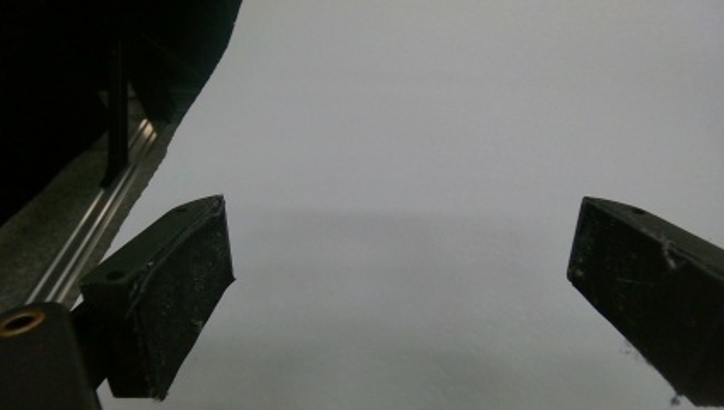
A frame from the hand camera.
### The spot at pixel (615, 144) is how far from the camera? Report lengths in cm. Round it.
I'd say 20 cm.

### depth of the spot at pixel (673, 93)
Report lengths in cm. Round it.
24 cm.

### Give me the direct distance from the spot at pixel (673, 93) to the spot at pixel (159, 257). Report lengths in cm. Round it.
31 cm

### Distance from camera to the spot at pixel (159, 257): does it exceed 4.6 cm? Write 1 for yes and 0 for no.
1

